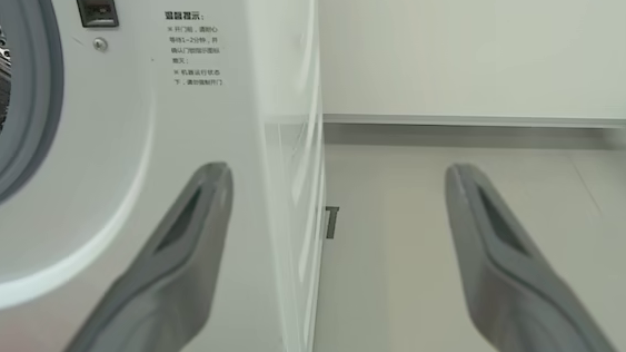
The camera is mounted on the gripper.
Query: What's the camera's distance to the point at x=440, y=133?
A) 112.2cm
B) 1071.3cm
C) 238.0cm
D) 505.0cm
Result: A
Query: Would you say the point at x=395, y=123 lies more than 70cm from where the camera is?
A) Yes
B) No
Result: A
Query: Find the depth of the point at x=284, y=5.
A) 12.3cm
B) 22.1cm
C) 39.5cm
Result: C
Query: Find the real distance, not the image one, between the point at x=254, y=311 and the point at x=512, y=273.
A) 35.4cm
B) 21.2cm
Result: A
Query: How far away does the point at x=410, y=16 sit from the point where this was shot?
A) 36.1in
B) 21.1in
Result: A
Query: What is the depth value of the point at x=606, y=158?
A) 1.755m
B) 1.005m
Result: B
